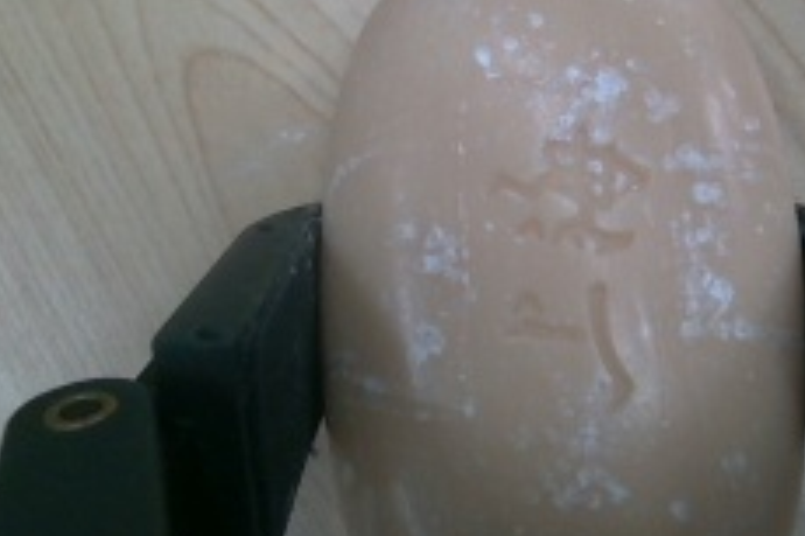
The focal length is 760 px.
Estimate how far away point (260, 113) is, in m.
0.11
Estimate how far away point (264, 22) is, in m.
0.12
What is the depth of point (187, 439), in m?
0.07
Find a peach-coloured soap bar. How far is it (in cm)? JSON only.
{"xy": [565, 345], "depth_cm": 7.4}
